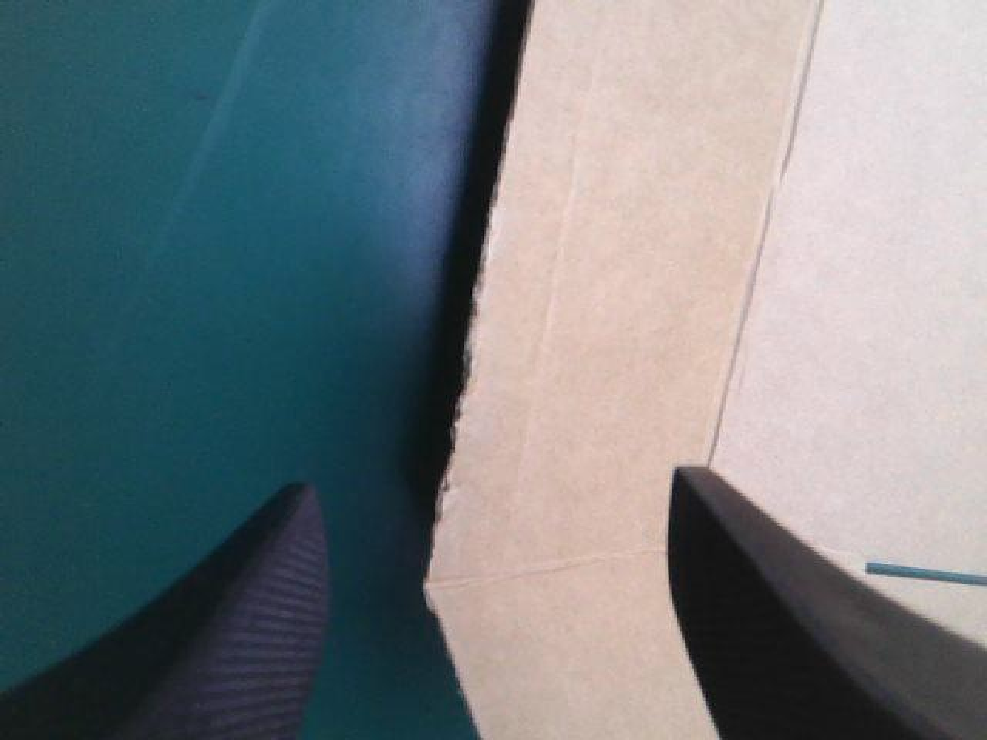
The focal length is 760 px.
From the end effector fingertips to the sheet at (617, 309) it is 11.5 cm.
